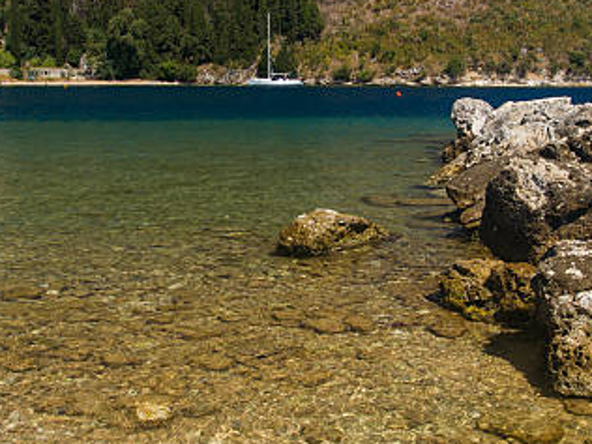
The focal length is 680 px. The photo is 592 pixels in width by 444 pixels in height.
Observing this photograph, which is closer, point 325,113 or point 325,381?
point 325,381

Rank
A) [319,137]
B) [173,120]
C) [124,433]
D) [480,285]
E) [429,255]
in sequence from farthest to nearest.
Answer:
[173,120] → [319,137] → [429,255] → [480,285] → [124,433]

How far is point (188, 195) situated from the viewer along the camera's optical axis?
1891 cm

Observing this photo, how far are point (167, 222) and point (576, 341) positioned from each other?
10370mm

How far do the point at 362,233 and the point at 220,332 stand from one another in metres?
4.94

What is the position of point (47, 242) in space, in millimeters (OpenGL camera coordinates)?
(-4809, -370, -13716)

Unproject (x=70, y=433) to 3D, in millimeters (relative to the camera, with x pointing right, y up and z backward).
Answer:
(-2006, -1881, -6447)

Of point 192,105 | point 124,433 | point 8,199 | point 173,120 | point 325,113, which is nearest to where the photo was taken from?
point 124,433

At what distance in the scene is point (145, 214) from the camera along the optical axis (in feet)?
53.7

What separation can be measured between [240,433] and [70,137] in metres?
33.9

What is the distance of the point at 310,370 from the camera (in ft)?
25.3

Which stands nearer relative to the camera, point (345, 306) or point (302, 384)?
point (302, 384)

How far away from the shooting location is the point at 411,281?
10.8 meters

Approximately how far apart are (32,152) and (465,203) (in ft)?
71.2

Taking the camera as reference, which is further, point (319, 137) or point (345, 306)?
point (319, 137)

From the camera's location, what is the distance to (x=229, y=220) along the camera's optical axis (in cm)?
1563

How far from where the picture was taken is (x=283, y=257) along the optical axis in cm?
1241

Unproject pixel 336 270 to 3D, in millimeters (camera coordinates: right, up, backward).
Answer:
(693, -809, -11480)

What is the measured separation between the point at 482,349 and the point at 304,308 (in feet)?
8.64

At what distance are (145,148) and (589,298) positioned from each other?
2713 cm

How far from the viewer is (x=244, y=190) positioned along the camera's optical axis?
19906mm

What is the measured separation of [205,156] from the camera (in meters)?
28.6

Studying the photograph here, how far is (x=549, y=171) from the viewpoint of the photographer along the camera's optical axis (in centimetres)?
1055
